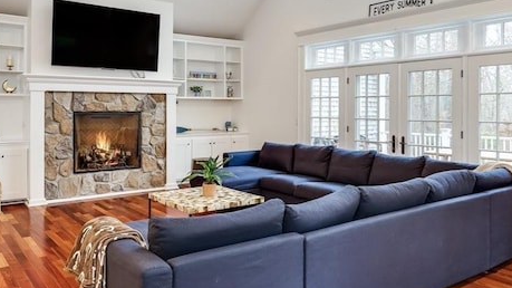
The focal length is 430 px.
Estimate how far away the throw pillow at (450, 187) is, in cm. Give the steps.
Edge pixels: (430, 188), (476, 179)
Actual size: about 36.6 cm
Size in pixels = sqrt((476 - 430)^2 + (188 - 179)^2) = 47 px
Depth = focal length * actual size / size in pixels = 430 * 36.6 / 47 = 334.9 cm
